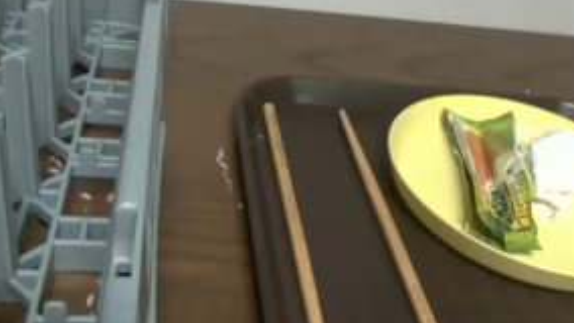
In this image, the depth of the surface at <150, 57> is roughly 0.290 metres.
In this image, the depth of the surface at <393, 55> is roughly 0.565 metres.
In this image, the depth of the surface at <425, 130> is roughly 0.447 metres.
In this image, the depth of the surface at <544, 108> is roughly 0.508 metres.
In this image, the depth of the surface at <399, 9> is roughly 0.635 metres.
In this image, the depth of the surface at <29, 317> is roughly 0.268 metres.
